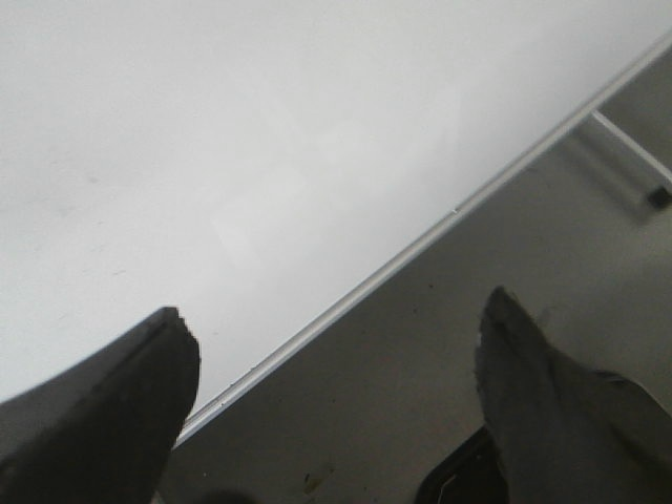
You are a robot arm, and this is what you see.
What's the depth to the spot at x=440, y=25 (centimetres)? about 39.9 cm
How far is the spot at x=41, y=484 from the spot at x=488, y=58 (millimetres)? about 442 mm
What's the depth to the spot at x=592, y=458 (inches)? about 2.9 in
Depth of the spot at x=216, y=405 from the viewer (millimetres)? about 454 mm
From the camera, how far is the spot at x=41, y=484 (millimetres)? about 66 mm
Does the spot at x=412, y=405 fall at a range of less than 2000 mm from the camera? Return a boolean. true
